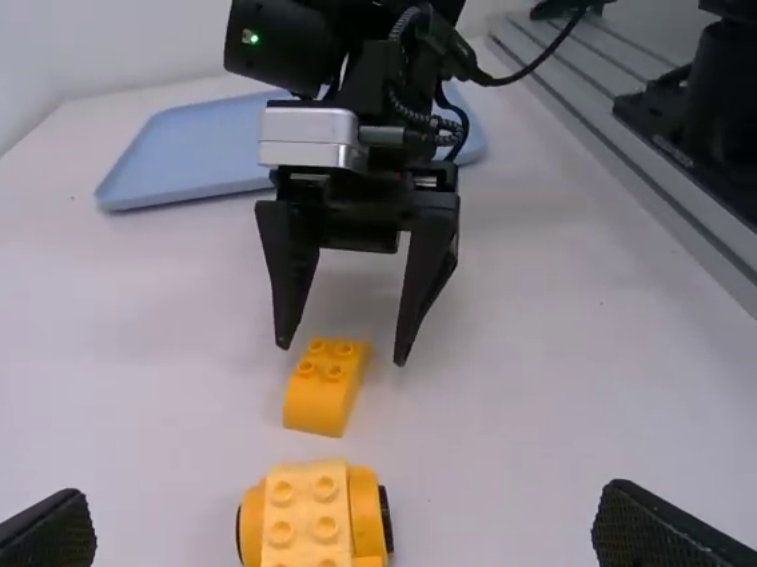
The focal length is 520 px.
Width of the loose block please.

It's about 37 millimetres across.

What length does the loose block have?

It measures roughly 54 millimetres.

